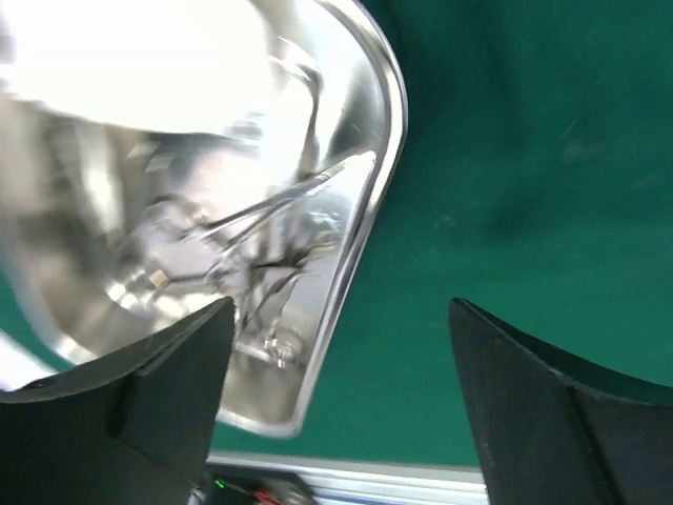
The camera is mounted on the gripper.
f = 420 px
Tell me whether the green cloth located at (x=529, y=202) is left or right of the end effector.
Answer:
To grasp the green cloth located at (x=529, y=202), the jaws have to slide right.
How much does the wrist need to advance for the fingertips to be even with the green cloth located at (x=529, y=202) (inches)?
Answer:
The gripper's remaining advance to be level with the green cloth located at (x=529, y=202) is 1.2 in.
